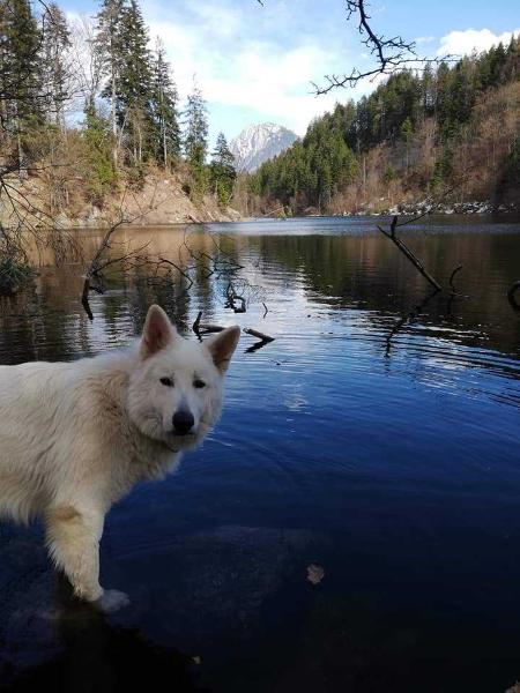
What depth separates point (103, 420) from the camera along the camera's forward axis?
491cm

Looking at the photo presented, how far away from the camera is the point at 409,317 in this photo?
21.9 m

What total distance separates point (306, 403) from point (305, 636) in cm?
682

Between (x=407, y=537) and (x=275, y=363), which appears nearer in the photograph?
(x=407, y=537)

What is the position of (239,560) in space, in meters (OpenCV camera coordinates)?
(-0.25, 2.64, 6.13)

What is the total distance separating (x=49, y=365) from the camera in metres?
5.20

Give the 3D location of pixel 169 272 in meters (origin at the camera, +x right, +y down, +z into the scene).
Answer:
(-6.36, -5.23, 34.94)

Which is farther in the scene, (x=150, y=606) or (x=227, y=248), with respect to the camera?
(x=227, y=248)

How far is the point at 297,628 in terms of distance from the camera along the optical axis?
5.10 metres

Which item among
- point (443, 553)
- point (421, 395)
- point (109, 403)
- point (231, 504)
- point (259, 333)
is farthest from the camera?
point (259, 333)

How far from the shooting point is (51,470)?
4.74 metres

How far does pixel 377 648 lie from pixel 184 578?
226cm

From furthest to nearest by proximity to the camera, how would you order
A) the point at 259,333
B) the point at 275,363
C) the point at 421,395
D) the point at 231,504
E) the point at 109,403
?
the point at 259,333, the point at 275,363, the point at 421,395, the point at 231,504, the point at 109,403

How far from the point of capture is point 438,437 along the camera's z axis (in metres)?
9.77

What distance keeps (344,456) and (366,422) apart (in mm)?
1676

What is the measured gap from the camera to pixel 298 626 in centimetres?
513

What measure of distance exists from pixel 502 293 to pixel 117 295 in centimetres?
2067

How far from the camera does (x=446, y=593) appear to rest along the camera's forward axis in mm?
5684

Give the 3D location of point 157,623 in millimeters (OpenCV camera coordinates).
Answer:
(-1070, 2895, 5211)

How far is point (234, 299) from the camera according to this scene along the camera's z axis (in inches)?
988

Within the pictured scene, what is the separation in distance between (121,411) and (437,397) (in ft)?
29.2

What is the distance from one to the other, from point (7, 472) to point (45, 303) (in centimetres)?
2234

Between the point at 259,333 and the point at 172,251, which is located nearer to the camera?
the point at 259,333
